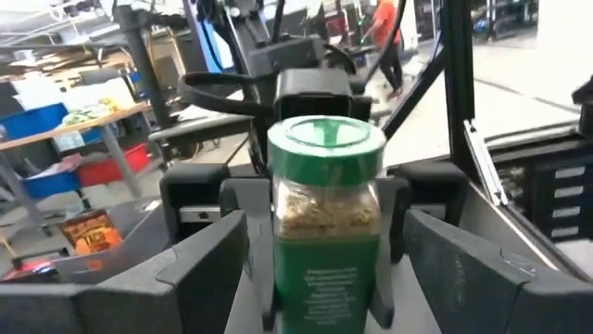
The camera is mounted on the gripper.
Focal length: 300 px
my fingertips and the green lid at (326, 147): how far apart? ~29 millimetres
